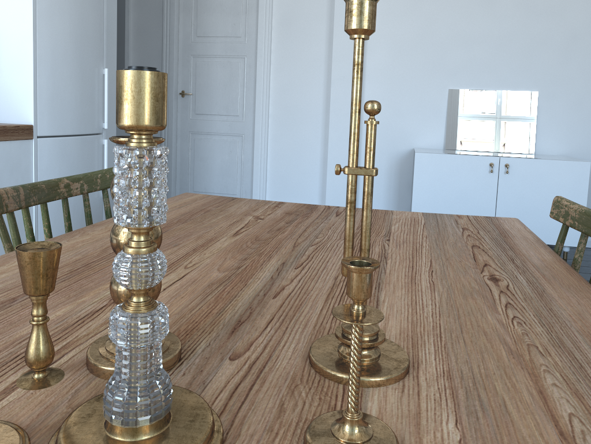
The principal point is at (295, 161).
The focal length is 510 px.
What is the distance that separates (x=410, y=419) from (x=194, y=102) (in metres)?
4.54

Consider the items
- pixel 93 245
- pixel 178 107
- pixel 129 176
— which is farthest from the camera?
pixel 178 107

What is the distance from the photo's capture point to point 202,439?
400 mm

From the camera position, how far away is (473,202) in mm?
3749

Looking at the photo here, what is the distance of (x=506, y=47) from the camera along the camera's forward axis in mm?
4130

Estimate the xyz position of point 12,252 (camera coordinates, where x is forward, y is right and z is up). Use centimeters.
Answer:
(92, -51, -17)

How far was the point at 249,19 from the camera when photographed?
4.62 metres

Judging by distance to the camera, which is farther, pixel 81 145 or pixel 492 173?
pixel 492 173

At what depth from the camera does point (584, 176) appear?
3.57 meters

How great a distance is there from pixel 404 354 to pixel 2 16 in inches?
105

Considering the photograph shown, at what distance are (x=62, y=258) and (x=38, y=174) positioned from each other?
1909 mm

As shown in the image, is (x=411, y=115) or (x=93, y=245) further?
(x=411, y=115)

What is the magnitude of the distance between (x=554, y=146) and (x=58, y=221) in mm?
3679

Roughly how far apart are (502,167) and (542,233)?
55cm

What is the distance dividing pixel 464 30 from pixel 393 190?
1.45 metres

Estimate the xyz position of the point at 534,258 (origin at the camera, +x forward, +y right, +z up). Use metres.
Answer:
(1.03, 0.48, -0.20)

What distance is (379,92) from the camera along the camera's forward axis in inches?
172

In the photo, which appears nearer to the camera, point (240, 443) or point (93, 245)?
point (240, 443)

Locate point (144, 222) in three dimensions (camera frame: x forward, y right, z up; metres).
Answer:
(0.39, -0.11, -0.05)

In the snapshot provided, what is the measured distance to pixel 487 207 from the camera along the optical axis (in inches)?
147

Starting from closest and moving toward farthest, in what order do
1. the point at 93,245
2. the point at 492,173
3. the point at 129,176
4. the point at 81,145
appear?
the point at 129,176, the point at 93,245, the point at 81,145, the point at 492,173

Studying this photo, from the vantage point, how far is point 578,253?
1.05 m

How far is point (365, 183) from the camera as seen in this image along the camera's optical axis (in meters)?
0.56
